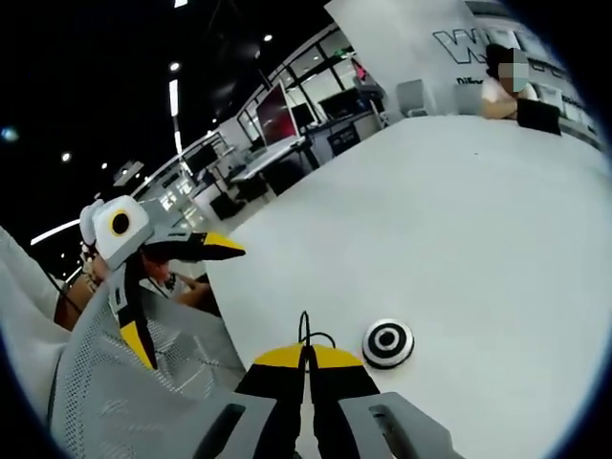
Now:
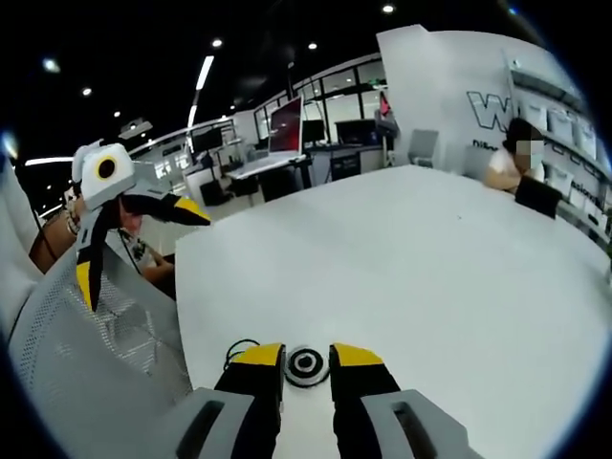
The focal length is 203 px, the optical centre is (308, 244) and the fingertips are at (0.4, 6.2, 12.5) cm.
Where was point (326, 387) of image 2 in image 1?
[411, 363]
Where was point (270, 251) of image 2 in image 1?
[302, 237]
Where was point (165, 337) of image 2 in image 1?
[221, 356]
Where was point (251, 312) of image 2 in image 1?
[306, 303]
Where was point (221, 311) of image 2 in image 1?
[272, 312]
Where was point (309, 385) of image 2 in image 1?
[394, 365]
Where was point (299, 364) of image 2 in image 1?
[381, 343]
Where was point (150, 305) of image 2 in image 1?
[196, 330]
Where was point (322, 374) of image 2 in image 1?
[407, 349]
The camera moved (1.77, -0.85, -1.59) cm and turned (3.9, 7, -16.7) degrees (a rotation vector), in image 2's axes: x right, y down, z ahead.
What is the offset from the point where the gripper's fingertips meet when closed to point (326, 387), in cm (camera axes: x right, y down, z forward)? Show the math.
Same point in image 1: (411, 363)
Lens distortion: too large to triangulate
Estimated depth: about 15.3 cm
Right of the camera: about 1.7 cm
Down from the camera: about 13.1 cm
From the fingertips = (right, down, depth) - fingertips = (1.7, 13.1, 15.3) - (0.4, 6.2, 12.5) = (1.3, 6.9, 2.8) cm
Would the fingertips close on that exact spot? no
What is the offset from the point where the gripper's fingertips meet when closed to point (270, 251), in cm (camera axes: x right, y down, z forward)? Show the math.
Same point in image 1: (302, 237)
Lens distortion: small
Without the rotation = (302, 237) rotated by (-3.9, -7, 16.7) degrees = (278, 246)
Parallax in x = 278 - 270 = 8 px, too small to triangulate
Estimated depth: about 37.3 cm
Right of the camera = (x - centre x) * depth / focal length = (270 - 308) * 37.3 / 203 = -7.0 cm
Down from the camera = (y - centre y) * depth / focal length = (251 - 244) * 37.3 / 203 = 1.3 cm
From the fingertips = (right, down, depth) - fingertips = (-7.0, 1.3, 37.3) - (0.4, 6.2, 12.5) = (-7.4, -4.9, 24.8) cm
Would the fingertips close on that exact spot? no
